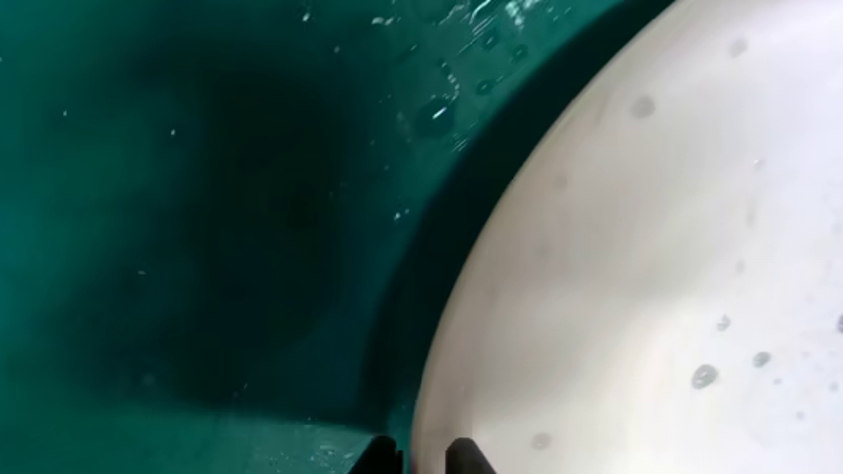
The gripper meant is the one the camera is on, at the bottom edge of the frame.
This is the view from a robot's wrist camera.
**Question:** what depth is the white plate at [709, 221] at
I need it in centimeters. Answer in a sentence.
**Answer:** The image puts the white plate at a depth of 9.8 cm.

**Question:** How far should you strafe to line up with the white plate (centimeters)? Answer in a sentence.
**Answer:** The lateral move that lines the hand up with the white plate is 5.6 cm to the right.

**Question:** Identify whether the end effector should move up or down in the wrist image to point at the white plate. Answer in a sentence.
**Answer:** In the camera picture, the vertical way to aim at the white plate is up.

